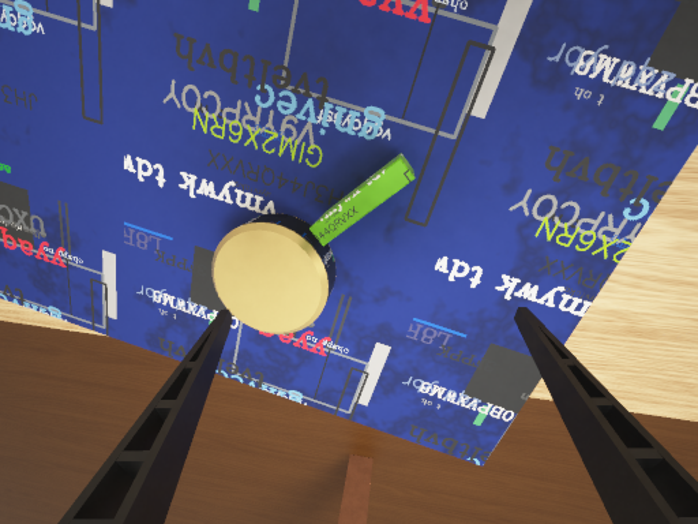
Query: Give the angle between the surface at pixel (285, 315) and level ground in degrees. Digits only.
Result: 0
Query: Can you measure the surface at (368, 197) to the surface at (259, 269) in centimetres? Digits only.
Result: 9.2
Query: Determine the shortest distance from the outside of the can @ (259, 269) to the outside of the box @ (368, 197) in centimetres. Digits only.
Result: 1.3
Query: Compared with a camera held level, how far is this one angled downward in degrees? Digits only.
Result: 67
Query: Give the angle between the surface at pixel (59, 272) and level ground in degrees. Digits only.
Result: 0
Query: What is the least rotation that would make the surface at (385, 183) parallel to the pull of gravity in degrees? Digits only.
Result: 89
